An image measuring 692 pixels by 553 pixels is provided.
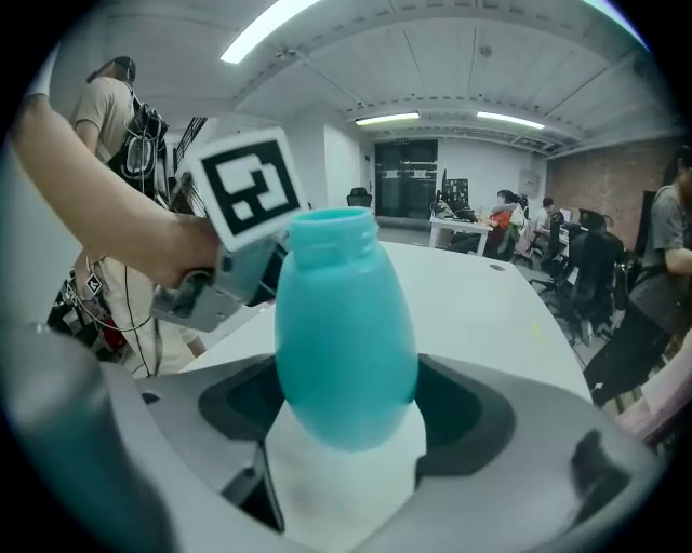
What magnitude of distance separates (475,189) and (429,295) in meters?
4.985

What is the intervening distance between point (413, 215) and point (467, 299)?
16.995 ft

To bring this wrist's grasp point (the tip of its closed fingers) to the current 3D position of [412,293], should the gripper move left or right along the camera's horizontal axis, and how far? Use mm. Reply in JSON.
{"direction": "right", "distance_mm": 150}

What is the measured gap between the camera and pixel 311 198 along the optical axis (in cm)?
324.0

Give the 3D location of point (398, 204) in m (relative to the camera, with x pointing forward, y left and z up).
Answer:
(4.869, -1.568, 2.357)

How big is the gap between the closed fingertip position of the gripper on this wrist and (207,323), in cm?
12.5

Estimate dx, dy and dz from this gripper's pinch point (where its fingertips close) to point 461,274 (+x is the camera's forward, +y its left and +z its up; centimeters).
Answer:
(31.5, -33.1, 6.2)

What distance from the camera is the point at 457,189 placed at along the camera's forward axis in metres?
1.274

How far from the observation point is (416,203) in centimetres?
454.8

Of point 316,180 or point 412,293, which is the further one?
point 316,180

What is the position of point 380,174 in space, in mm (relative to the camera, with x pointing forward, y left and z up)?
(4660, -972, 3315)

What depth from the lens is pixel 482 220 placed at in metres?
1.268

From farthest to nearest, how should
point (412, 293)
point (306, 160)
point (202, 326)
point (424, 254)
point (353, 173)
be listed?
point (353, 173) > point (306, 160) > point (424, 254) > point (412, 293) > point (202, 326)

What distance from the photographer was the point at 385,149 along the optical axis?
417.2 centimetres

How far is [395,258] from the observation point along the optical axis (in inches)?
21.46

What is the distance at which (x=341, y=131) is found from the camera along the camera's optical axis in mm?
2810

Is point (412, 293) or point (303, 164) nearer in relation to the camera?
point (412, 293)

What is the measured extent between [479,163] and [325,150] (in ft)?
12.690

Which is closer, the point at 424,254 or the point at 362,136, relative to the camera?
the point at 424,254

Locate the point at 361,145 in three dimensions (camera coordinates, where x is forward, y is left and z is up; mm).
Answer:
(3595, -316, 3501)

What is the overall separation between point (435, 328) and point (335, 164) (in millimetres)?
3729

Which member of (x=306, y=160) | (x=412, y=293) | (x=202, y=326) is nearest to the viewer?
(x=202, y=326)

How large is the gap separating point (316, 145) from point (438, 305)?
11.941ft

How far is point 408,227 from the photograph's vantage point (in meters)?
4.939

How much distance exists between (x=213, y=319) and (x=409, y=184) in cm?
551.9

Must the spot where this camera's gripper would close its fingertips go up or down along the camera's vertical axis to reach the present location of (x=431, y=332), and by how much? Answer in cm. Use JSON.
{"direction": "down", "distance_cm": 3.8}

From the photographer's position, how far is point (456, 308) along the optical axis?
0.297 meters
